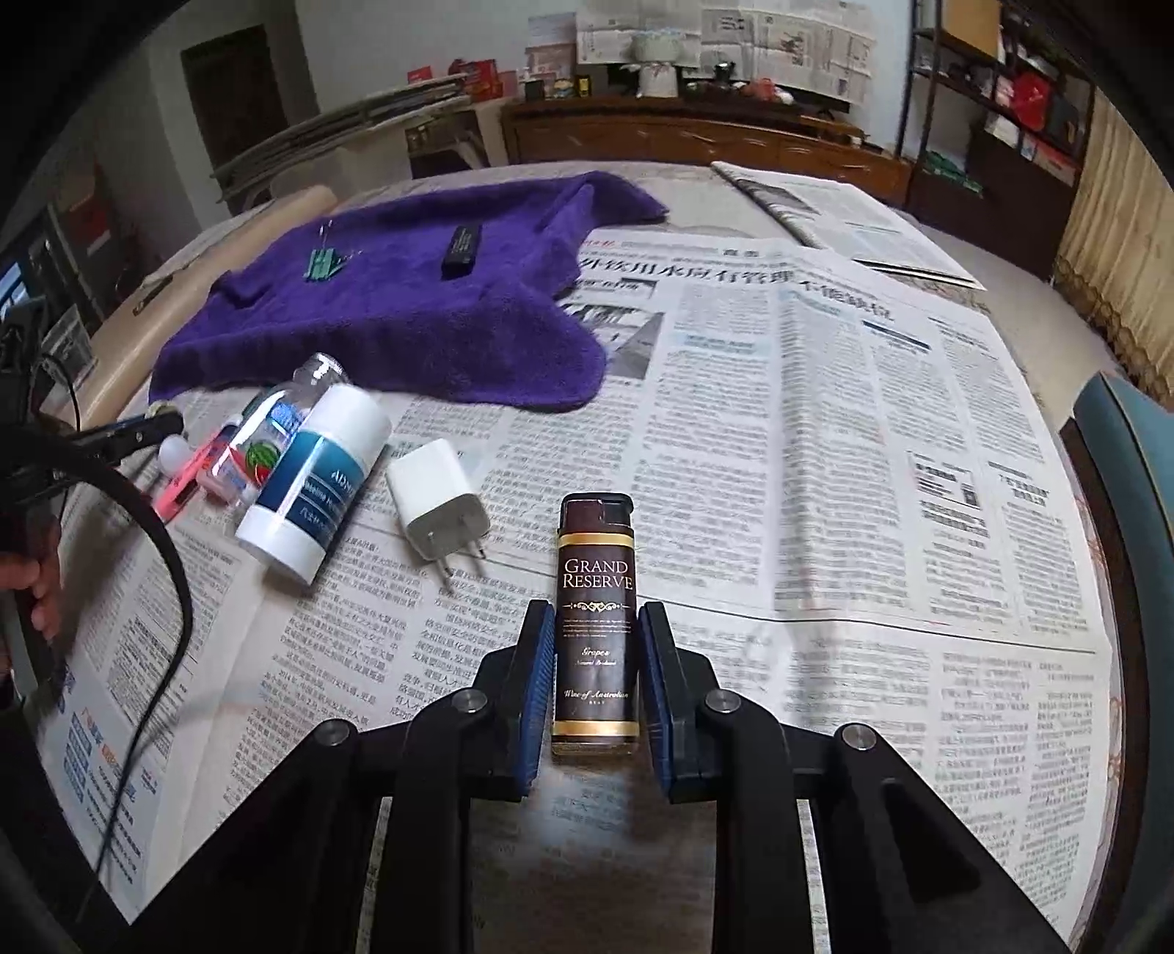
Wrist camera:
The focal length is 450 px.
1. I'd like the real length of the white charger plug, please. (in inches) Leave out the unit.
1.5
